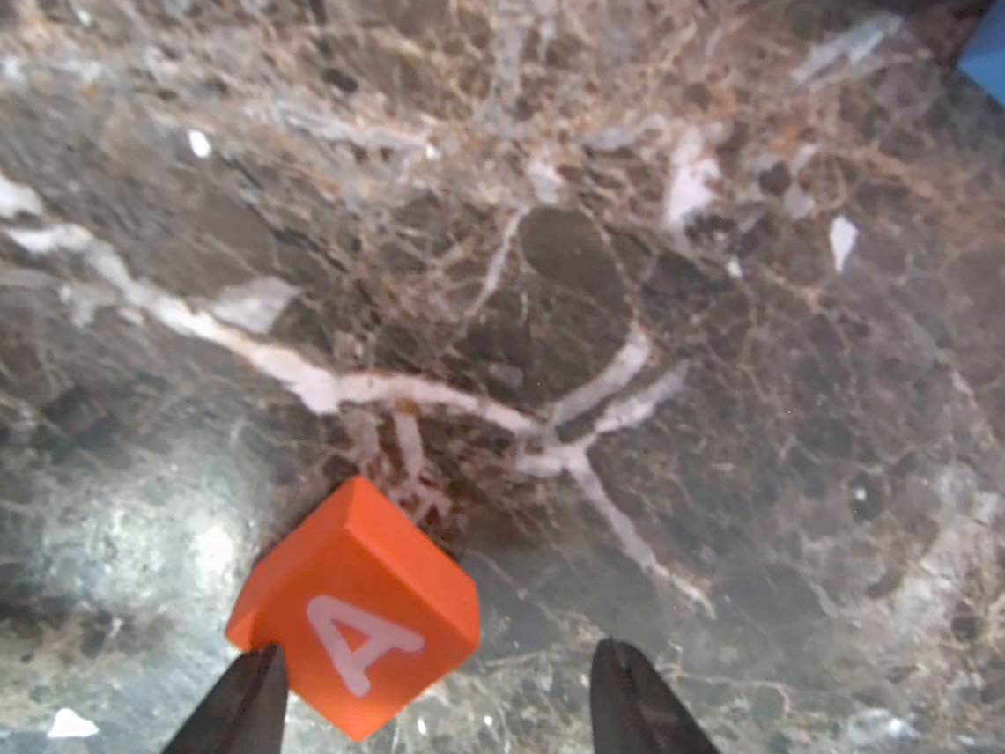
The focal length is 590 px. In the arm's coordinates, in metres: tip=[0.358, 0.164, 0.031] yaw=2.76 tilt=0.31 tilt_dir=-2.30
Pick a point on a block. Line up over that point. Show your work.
Block: at (356, 605)
Where the gripper would land: (432, 673)
Error right in the image: about -0.012 m
Error up in the image: about 0.012 m
Image right, in the arm's axes = (cos(yaw), sin(yaw)) = (cos(2.76), sin(2.76)) = (-0.928, 0.372)
Image up, in the arm's axes = (-sin(yaw), cos(yaw)) = (-0.372, -0.928)
Move = error right * image right + error up * image up = -0.012 * (-0.928, 0.372) + 0.012 * (-0.372, -0.928) = (0.007, -0.016) m
Target = tip + move = (0.358, 0.164) + (0.007, -0.016) = (0.365, 0.148) m
Distance to move = sqrt(0.007^2 + (-0.016)^2) = 0.017 m
Already lined up (within 0.02 m)? 0.017 < 0.02, so yes
